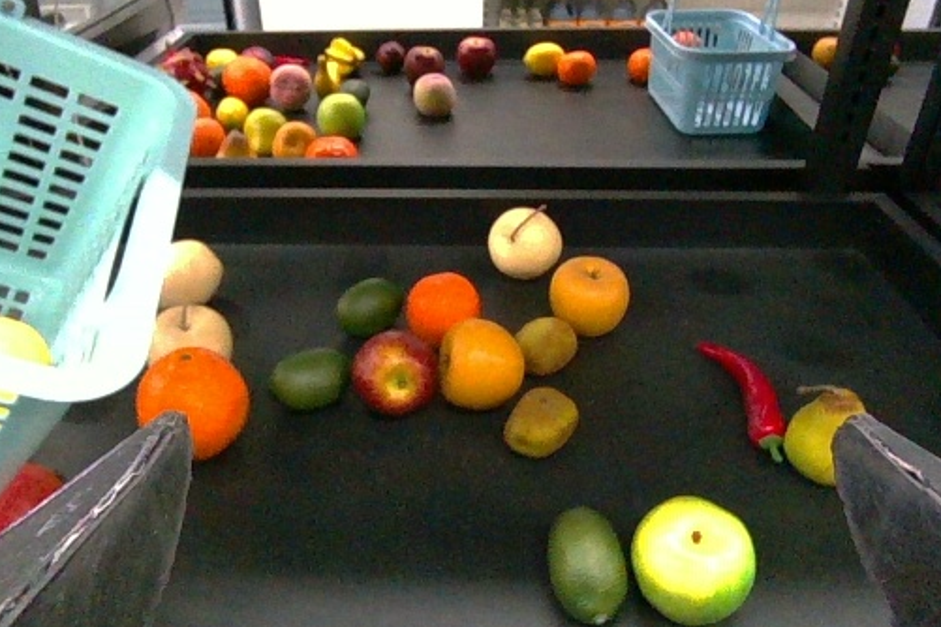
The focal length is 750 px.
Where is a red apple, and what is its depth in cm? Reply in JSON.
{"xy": [393, 372], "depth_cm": 69.5}
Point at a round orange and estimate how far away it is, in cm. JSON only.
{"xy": [479, 353], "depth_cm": 70.3}
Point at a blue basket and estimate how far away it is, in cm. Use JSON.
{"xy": [714, 87], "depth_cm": 127.7}
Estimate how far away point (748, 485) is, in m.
0.641
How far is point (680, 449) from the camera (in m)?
0.679
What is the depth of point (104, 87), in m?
0.514
